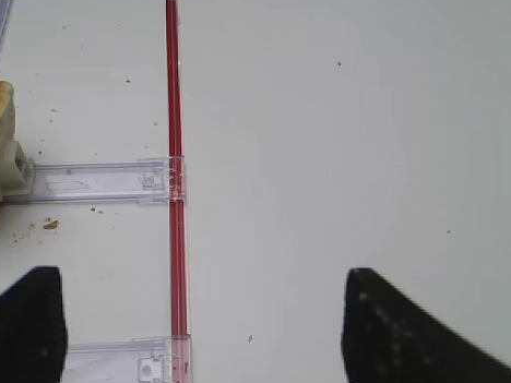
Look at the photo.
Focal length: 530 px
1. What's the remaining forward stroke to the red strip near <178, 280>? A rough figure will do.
0.21 meters.
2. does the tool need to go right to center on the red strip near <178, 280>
No.
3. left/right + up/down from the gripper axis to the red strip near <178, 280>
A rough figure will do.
0.02 meters to the left, 0.13 meters down.
